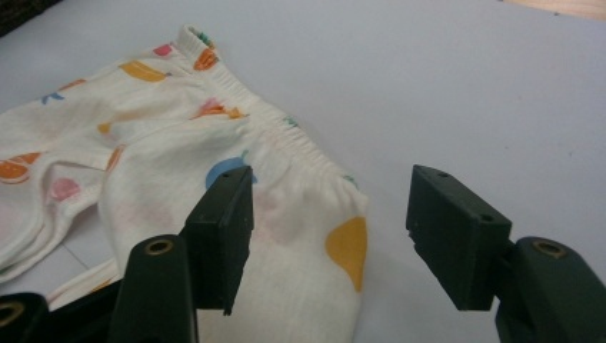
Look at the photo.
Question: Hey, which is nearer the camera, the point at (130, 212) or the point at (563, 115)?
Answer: point at (130, 212)

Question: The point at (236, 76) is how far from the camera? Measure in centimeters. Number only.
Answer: 21.9

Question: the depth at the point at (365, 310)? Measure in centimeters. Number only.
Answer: 13.5

